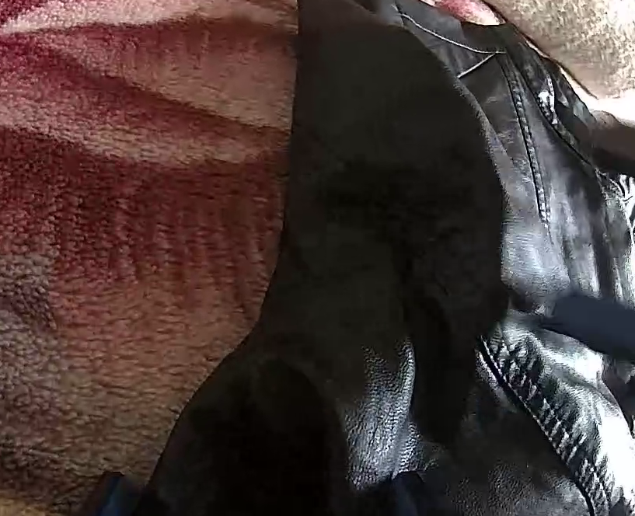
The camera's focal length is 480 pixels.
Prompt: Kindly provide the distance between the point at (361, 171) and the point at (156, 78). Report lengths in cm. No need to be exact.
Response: Best guess: 7 cm.

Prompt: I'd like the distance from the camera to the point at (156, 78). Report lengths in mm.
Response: Maybe 147 mm.

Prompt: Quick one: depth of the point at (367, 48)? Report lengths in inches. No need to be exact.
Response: It's about 6 in away.

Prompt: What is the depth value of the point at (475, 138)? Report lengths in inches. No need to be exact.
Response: Estimated at 5 in.

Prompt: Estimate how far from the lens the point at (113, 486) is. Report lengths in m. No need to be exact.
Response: It's 0.08 m away.

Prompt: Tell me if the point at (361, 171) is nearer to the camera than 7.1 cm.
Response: Nope.

